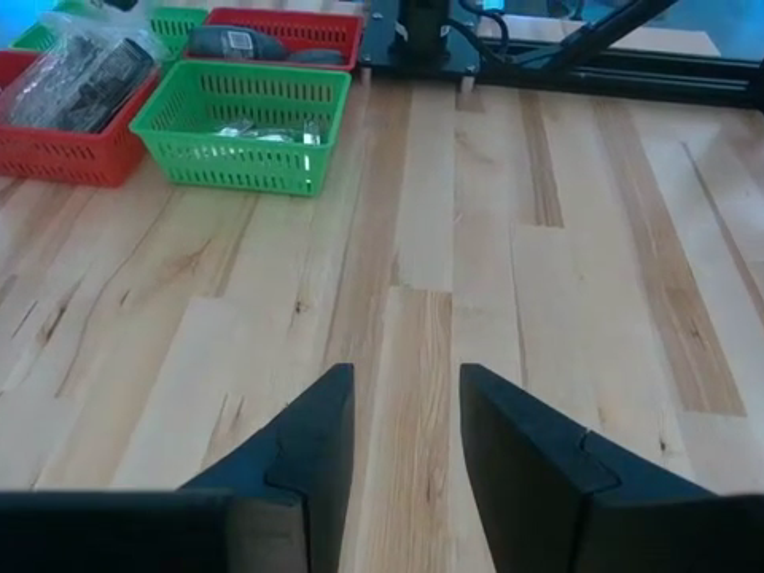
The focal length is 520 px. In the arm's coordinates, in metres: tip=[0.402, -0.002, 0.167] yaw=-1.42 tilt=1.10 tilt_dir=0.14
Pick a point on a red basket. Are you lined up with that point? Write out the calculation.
Red basket: pixel (19, 152)
Going straight down, the gripper lands: below the image
Gap right in the image ~ -0.278 m
Gap up in the image ~ 0.288 m
Image right, in the arm's axes = (cos(yaw), sin(yaw)) = (cos(-1.42), sin(-1.42)) = (0.150, -0.989)
Image up, in the arm's axes = (-sin(yaw), cos(yaw)) = (0.989, 0.150)
Move = gap right * image right + gap up * image up = -0.278 * (0.150, -0.989) + 0.288 * (0.989, 0.150) = (0.243, 0.318) m
New position = tip + move = (0.402, -0.002) + (0.243, 0.318) = (0.645, 0.316) m
Length of the move = sqrt(0.243**2 + 0.318**2) = 0.400 m
Lined up (within 0.02 m)? 0.400 >= 0.02, so no
